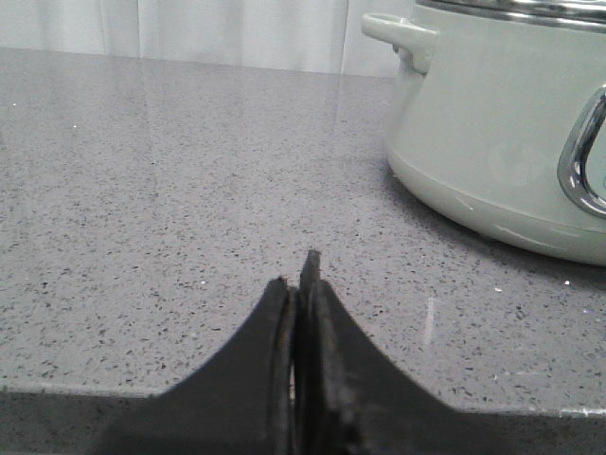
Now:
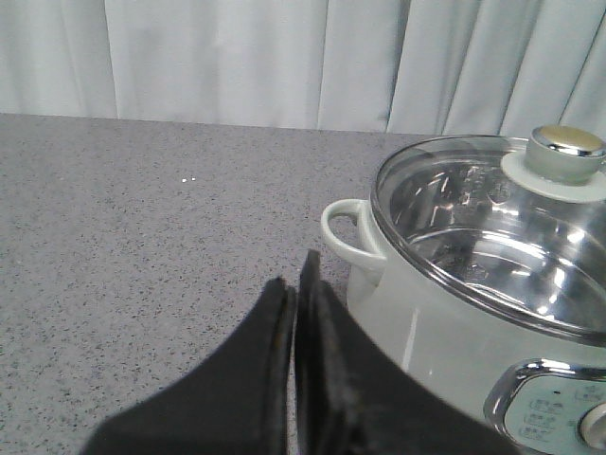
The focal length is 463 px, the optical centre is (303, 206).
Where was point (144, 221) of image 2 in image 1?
[165, 113]
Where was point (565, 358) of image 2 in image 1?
out of view
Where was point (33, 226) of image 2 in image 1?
[51, 110]
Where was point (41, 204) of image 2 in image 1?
[60, 99]
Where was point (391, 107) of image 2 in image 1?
hidden
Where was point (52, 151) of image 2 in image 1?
[74, 72]
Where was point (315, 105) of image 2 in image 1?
[339, 47]
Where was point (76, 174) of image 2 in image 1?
[96, 86]
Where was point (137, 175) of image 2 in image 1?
[159, 89]
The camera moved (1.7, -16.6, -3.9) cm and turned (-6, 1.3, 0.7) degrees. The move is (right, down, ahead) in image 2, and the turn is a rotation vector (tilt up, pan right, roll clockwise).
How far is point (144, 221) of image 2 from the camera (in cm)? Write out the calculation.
Match in image 1: (165, 113)
Lens distortion: small
With the camera's turn undone = (165, 113) rotated by (6, -1.3, -0.7) degrees = (148, 62)
Parallax in y = 62 - 221 = -159 px
Pixels from centre = 62 - 206 = -144 px
Depth = (focal length * move down - pixels from centre * move ahead) / parallax = (463 * (-16.6) - (-144) * (-3.9)) / (-159) = (-7685.8 - 561.6) / (-159) = -8247.4 / (-159) = 51.9 cm
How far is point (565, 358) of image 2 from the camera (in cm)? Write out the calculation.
Match in image 1: out of view, so can't triangulate
Depth by eye ≈ 24.5 cm
